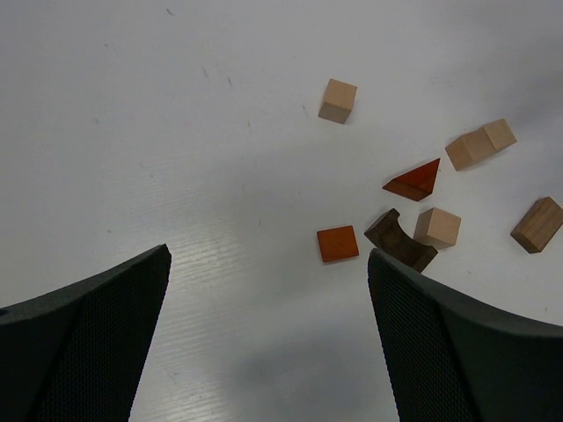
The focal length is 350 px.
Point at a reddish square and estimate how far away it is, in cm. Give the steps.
Pixel: (337, 242)
Edges: (319, 247), (355, 240)
Size in the image = sqrt((355 - 319)**2 + (247 - 240)**2) = 37 px
True size ~ 3.6 cm
Depth = focal length * true size / size in the image = 350 * 3.6 / 37 = 34.1 cm
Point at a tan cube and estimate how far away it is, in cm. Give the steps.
Pixel: (436, 230)
Edges: (418, 222), (457, 235)
Size in the image = sqrt((457 - 418)**2 + (235 - 222)**2) = 41 px
True size ~ 3.8 cm
Depth = focal length * true size / size in the image = 350 * 3.8 / 41 = 32.4 cm
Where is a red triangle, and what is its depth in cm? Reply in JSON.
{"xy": [413, 185], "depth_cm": 33.7}
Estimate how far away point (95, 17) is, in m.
0.37
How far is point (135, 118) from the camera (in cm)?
35.1
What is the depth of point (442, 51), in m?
0.42
